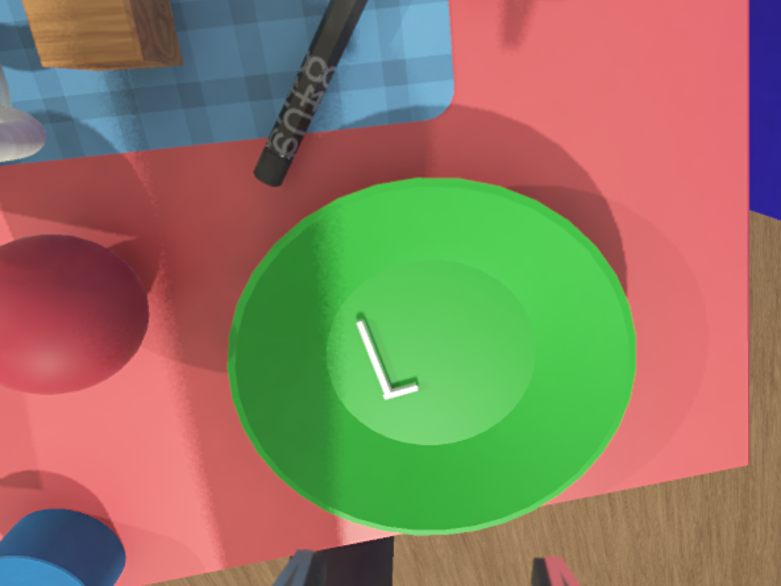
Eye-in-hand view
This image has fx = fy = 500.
**Looking at the image, is the cylinder situated on the gripper's left or right?**
left

**From the wrist cam's point of view, where is the pencil relative to the gripper's aim, horizontally and vertically (millimeters)? Digits only. Positive means right and up.**
[-41, 104]

**Which side of the fingers is the hex key on, and how far over (millimeters)? Digits only. Positive means right.**
-22

**The cube - right of the hand or not?**
no

**In the image from the wrist camera, what shift lines the gripper up on the ball (millimeters)? Digits only. Use signs: + is right and up.**
[-115, 34]

**What movement along the gripper's own three axes takes its tips to the plate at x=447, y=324 (millimeters)? Digits only. Positive means right and up and forward.**
[6, 10, 110]

**My fingers vs the spot at x=82, y=283: how far apart, left to right (millimeters)? Digits only. Count right as positive.**
-113

